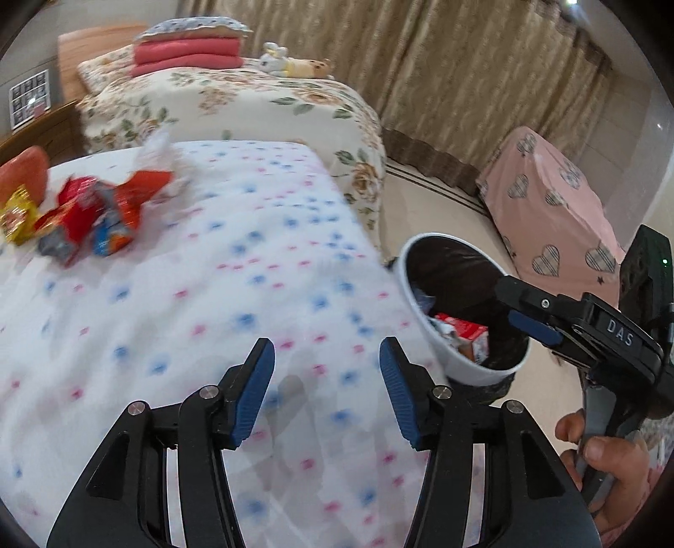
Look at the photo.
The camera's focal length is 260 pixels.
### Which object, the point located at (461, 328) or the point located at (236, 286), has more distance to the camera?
The point located at (461, 328)

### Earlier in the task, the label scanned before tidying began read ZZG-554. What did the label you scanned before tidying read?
The label read ZZG-554.

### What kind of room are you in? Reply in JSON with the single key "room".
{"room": "bedroom"}

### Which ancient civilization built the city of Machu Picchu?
Machu Picchu was built by the Inca civilization.

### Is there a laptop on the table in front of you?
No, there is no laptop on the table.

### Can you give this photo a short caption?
Gripper over a spotted tablecloth in a bedroom

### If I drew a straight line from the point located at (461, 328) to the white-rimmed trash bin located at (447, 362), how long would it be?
99 mm

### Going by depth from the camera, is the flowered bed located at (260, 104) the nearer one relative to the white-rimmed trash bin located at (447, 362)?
Nope

